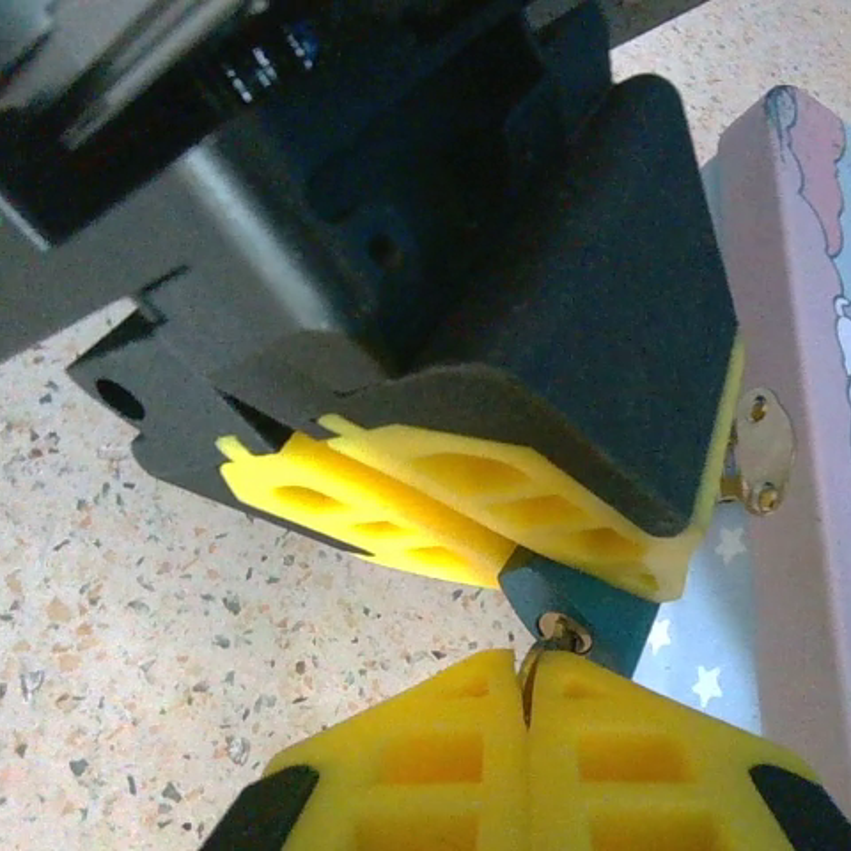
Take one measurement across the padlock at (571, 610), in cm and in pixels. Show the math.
True span: about 2.3 cm
Edges: (500, 583), (645, 640)
Span in pixels = sqrt((645 - 500)^2 + (640 - 583)^2) = 156 px
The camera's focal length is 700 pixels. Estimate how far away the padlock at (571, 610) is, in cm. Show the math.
Distance from the camera = focal length * true span / span in pixels = 700 * 2.3 / 156 = 10.3 cm
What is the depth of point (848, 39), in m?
0.38
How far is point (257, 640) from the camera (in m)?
0.15
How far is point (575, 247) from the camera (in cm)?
6.0
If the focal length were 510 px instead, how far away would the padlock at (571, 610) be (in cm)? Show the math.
Distance from the camera = focal length * true span / span in pixels = 510 * 2.3 / 156 = 7.5 cm
